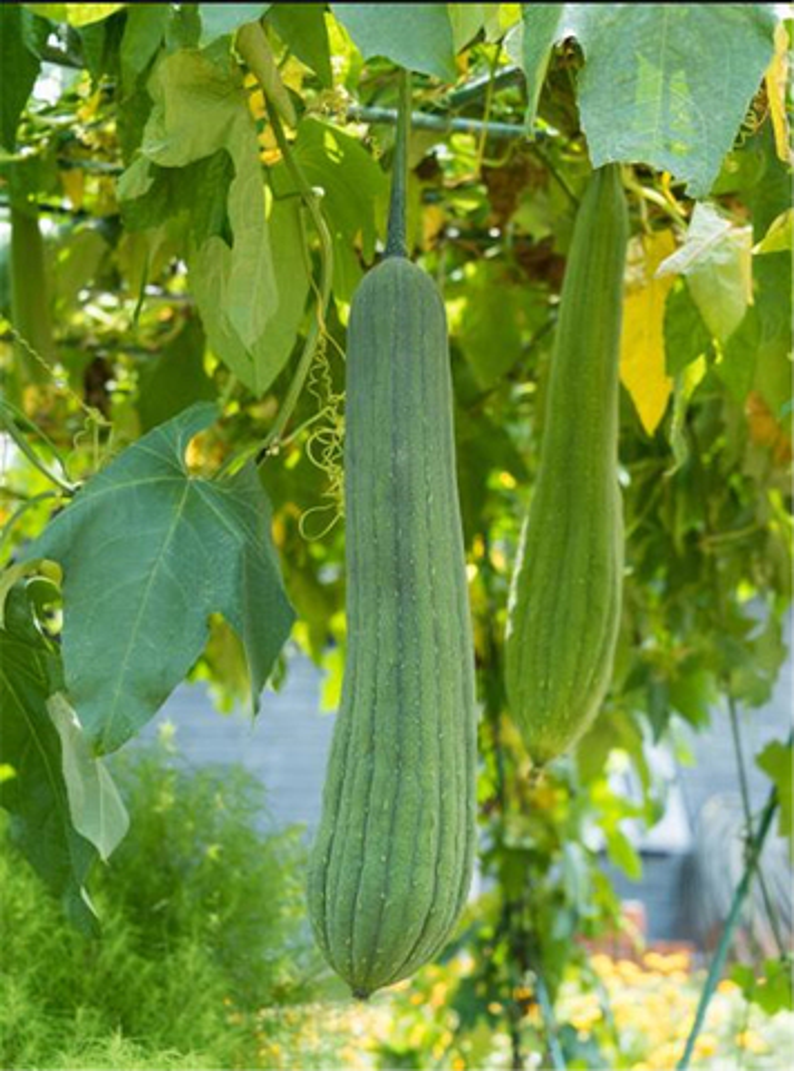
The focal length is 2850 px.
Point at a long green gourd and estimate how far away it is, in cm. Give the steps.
Pixel: (395, 639)
Opposite edges: (389, 980), (409, 90)
Apparent span = √((409 − 389)² + (980 − 90)²) = 890 px
Actual span ≈ 43.9 cm
Depth = focal length × actual span / apparent span = 2850 × 43.9 / 890 = 140.6 cm
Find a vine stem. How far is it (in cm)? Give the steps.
Pixel: (400, 175)
Opposite edges: (395, 255), (407, 72)
Apparent span = √((407 − 395)² + (255 − 72)²) = 183 px
Actual span ≈ 9.6 cm
Depth = focal length × actual span / apparent span = 2850 × 9.6 / 183 = 149.5 cm
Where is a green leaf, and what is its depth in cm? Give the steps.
Pixel: (161, 579)
Opposite edges: (103, 748), (215, 409)
Apparent span = √((215 − 103)² + (748 − 409)²) = 357 px
Actual span ≈ 18.1 cm
Depth = focal length × actual span / apparent span = 2850 × 18.1 / 357 = 144.5 cm
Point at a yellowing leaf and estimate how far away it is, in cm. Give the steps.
Pixel: (645, 329)
Opposite edges: (645, 429), (647, 235)
Apparent span = √((647 − 645)² + (429 − 235)²) = 194 px
Actual span ≈ 12.9 cm
Depth = focal length × actual span / apparent span = 2850 × 12.9 / 194 = 189.5 cm
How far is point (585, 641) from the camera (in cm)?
167.5
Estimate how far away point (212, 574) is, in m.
1.451
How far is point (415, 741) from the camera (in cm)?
138.7
